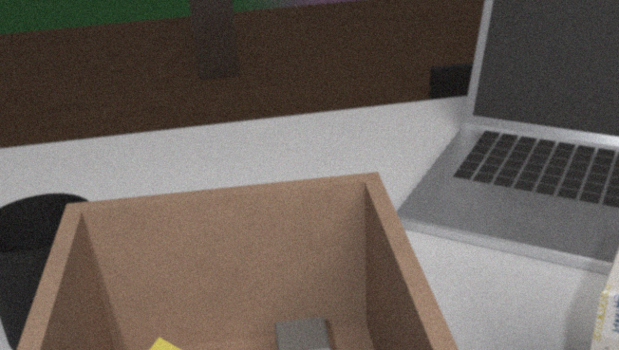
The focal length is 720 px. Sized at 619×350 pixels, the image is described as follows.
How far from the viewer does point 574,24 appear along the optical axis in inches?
28.91

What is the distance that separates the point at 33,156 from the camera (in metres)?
0.792

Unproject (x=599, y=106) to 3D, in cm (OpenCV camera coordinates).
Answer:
(29.3, -6.9, 72.5)

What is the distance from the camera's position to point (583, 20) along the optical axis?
0.731m

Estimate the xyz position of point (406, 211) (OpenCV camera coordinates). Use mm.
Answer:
(86, 32, 629)

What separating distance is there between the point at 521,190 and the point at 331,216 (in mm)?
257

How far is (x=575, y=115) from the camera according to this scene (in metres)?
0.735

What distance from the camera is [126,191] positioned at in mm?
711

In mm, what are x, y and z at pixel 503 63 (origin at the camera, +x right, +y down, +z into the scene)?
(207, -119, 766)

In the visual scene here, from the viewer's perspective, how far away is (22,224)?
1.731 feet

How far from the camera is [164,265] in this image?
0.468 m

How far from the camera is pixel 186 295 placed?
48.2 centimetres

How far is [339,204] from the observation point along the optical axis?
0.463 meters
